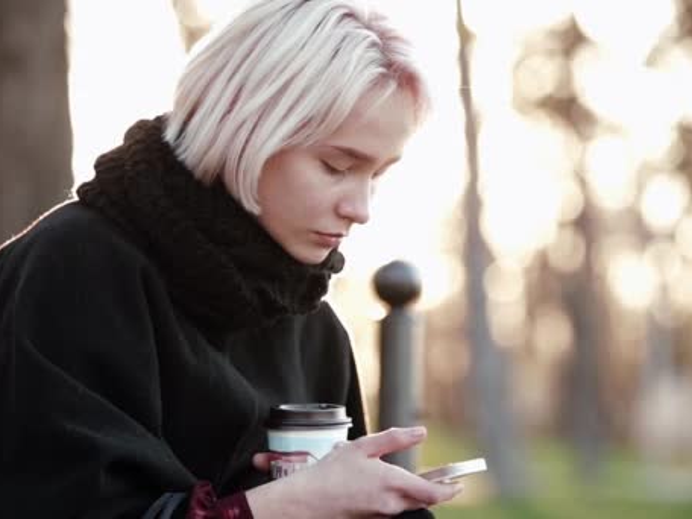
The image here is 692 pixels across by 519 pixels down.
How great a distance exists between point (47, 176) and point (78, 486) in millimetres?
2573

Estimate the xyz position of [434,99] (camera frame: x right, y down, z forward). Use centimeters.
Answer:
(16, -29, 239)

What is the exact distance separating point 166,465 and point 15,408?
0.25 m

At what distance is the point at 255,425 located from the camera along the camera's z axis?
2395mm

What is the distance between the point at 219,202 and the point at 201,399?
1.12 ft

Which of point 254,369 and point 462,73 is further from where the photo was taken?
point 462,73

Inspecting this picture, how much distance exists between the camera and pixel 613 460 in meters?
31.7

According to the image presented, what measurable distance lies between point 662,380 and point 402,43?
33392mm

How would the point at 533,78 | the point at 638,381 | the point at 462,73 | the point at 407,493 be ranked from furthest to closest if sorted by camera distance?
the point at 638,381, the point at 533,78, the point at 462,73, the point at 407,493

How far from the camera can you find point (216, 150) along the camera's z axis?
227 cm

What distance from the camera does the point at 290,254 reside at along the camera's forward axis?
237 cm

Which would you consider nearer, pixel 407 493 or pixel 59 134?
pixel 407 493

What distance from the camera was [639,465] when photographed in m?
29.9

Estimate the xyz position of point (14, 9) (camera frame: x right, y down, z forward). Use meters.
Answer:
(-1.10, -0.83, 4.46)

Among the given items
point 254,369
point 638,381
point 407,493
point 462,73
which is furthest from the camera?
point 638,381

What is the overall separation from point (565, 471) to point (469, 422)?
11373mm

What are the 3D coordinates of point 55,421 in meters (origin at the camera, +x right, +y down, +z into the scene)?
(-0.44, 0.25, 2.04)

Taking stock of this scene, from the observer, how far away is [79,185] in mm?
2368

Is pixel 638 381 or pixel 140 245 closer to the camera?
pixel 140 245

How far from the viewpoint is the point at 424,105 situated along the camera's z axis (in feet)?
7.80

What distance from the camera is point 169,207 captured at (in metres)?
2.26

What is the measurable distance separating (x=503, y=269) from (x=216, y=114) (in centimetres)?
2857

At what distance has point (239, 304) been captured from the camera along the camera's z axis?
2.31 m
